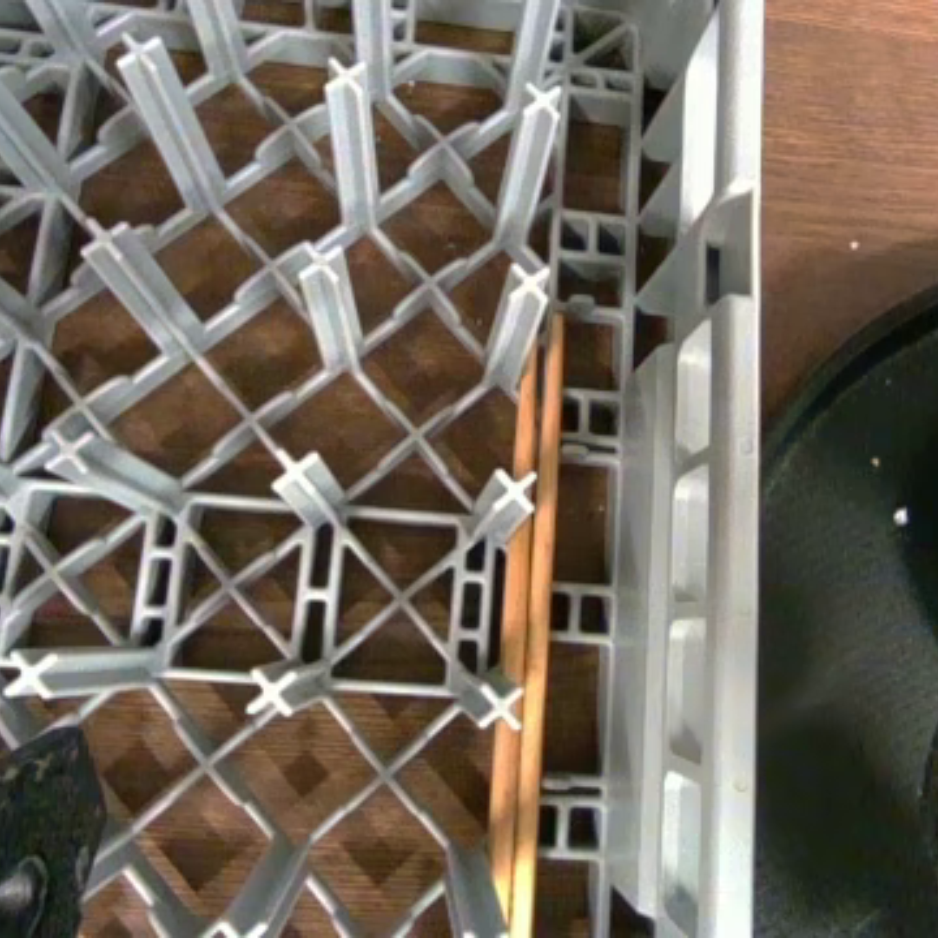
1. Is the separation between the chopsticks at (522,655) and the tool tip below 30 centimetres? Yes or no?
Yes.
